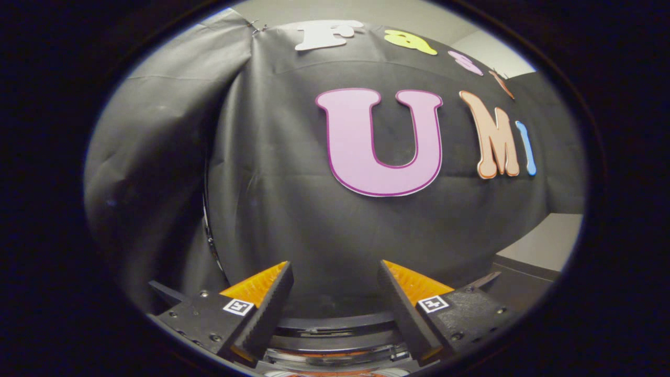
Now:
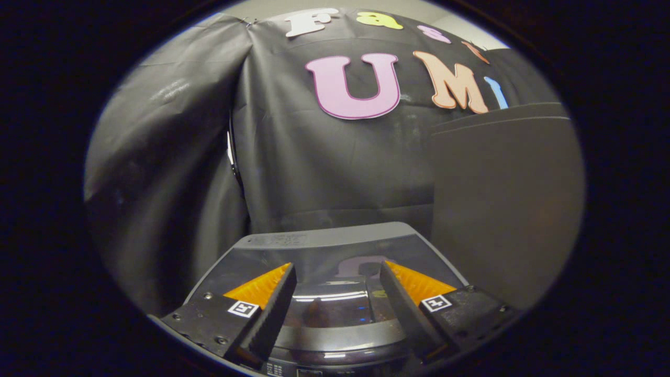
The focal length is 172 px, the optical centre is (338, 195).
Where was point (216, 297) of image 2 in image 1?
on the gripper
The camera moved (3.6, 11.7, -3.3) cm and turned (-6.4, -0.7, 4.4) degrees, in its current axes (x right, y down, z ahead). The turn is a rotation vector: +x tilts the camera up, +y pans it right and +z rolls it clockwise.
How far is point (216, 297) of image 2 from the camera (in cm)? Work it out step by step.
In image 1: it moves with the camera, so can't triangulate
Depth by eye ~ 6.2 cm
